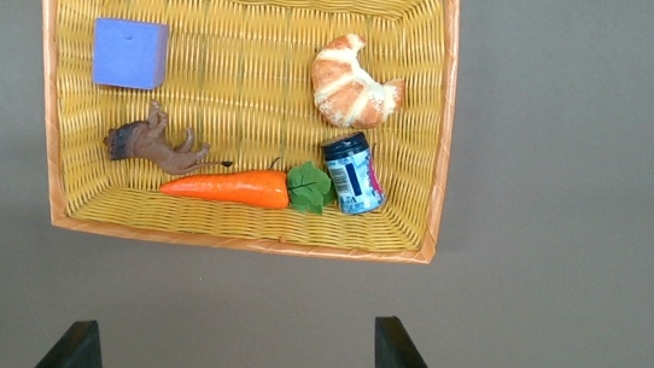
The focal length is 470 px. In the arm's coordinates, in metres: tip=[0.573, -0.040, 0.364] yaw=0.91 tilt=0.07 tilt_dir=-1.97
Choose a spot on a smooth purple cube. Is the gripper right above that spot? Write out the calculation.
Smooth purple cube: at (132, 54)
Spot straight below the gripper: (278, 166)
Offset right in the picture ≈ -0.137 m
Offset up in the picture ≈ 0.118 m
Picture right, in the arm's axes = (cos(yaw), sin(yaw)) = (cos(0.91), sin(0.91)) = (0.614, 0.790)
Picture up, in the arm's axes = (-sin(yaw), cos(yaw)) = (-0.790, 0.614)
Move = offset right × picture right + offset up × picture up = -0.137 × (0.614, 0.790) + 0.118 × (-0.790, 0.614) = (-0.177, -0.036) m
New position = tip + move = (0.573, -0.040) + (-0.177, -0.036) = (0.396, -0.076) m
Length of the move = √((-0.177)² + (-0.036)²) = 0.181 m
Lined up (within 0.02 m)? 0.181 ≥ 0.02, so no
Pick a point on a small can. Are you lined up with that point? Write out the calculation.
Small can: at (354, 174)
Spot straight below the gripper: (278, 166)
Offset right in the picture ≈ 0.079 m
Offset up in the picture ≈ -0.002 m
Picture right, in the arm's axes = (cos(yaw), sin(yaw)) = (cos(0.91), sin(0.91)) = (0.614, 0.790)
Picture up, in the arm's axes = (-sin(yaw), cos(yaw)) = (-0.790, 0.614)
Move = offset right × picture right + offset up × picture up = 0.079 × (0.614, 0.790) + (-0.002) × (-0.790, 0.614) = (0.050, 0.061) m
New position = tip + move = (0.573, -0.040) + (0.050, 0.061) = (0.623, 0.021) m
Length of the move = √(0.050² + 0.061²) = 0.079 m
Lined up (within 0.02 m)? 0.079 ≥ 0.02, so no
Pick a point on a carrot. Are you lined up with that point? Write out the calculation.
Carrot: at (232, 188)
Spot straight below the gripper: (278, 166)
Offset right in the picture ≈ -0.047 m
Offset up in the picture ≈ -0.020 m
Picture right, in the arm's axes = (cos(yaw), sin(yaw)) = (cos(0.91), sin(0.91)) = (0.614, 0.790)
Picture up, in the arm's axes = (-sin(yaw), cos(yaw)) = (-0.790, 0.614)
Move = offset right × picture right + offset up × picture up = -0.047 × (0.614, 0.790) + (-0.020) × (-0.790, 0.614) = (-0.013, -0.049) m
New position = tip + move = (0.573, -0.040) + (-0.013, -0.049) = (0.560, -0.089) m
Length of the move = √((-0.013)² + (-0.049)²) = 0.051 m
Lined up (within 0.02 m)? 0.051 ≥ 0.02, so no
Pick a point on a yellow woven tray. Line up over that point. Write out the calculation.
Yellow woven tray: at (426, 105)
Spot straight below the gripper: (278, 166)
Offset right in the picture ≈ 0.151 m
Offset up in the picture ≈ 0.067 m
Picture right, in the arm's axes = (cos(yaw), sin(yaw)) = (cos(0.91), sin(0.91)) = (0.614, 0.790)
Picture up, in the arm's axes = (-sin(yaw), cos(yaw)) = (-0.790, 0.614)
Move = offset right × picture right + offset up × picture up = 0.151 × (0.614, 0.790) + 0.067 × (-0.790, 0.614) = (0.040, 0.160) m
New position = tip + move = (0.573, -0.040) + (0.040, 0.160) = (0.613, 0.120) m
Length of the move = √(0.040² + 0.160²) = 0.165 m
Lined up already (within 0.02 m)? 0.165 ≥ 0.02, so no
